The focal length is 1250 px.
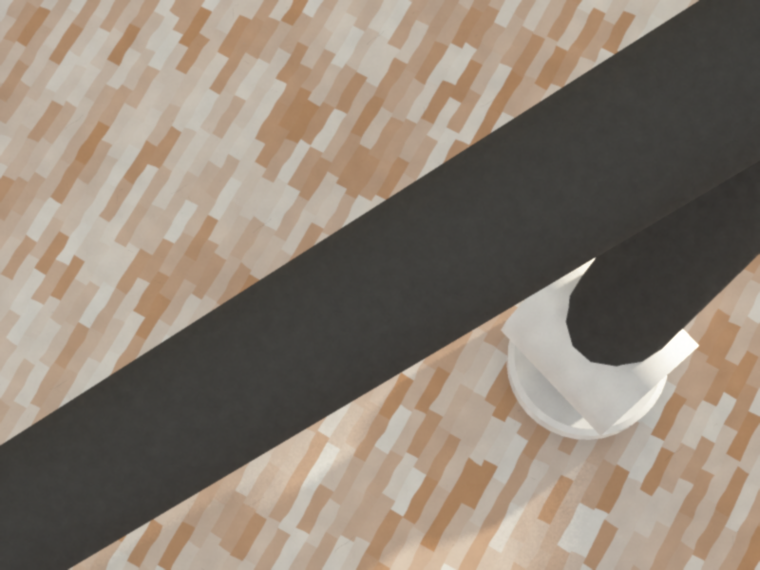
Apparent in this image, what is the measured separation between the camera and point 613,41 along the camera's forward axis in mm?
889

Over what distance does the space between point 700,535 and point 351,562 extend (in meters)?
0.229

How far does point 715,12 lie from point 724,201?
0.133 metres

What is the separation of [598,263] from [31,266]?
424 mm

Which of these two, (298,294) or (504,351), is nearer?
(298,294)

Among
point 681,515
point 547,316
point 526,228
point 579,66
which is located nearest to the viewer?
point 526,228

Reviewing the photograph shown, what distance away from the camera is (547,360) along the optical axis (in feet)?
2.382

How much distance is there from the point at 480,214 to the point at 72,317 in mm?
499

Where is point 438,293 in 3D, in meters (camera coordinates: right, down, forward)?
(0.021, 0.003, 0.453)

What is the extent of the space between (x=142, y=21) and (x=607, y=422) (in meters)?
0.456

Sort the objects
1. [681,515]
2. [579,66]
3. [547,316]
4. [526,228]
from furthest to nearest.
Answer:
[579,66], [681,515], [547,316], [526,228]

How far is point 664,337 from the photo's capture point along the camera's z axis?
0.669 m

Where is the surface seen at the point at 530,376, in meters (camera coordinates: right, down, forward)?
(0.097, 0.059, 0.808)

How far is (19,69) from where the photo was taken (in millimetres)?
916

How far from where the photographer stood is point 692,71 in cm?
42.4

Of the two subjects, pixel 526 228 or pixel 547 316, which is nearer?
pixel 526 228

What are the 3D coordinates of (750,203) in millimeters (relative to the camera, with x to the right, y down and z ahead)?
(158, -35, 534)

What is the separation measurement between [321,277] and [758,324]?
466mm

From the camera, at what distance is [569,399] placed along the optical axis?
2.411 feet

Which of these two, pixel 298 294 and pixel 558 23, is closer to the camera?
pixel 298 294

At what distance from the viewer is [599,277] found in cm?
66.0

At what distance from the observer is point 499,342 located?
849mm

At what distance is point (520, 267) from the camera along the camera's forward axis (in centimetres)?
45.0
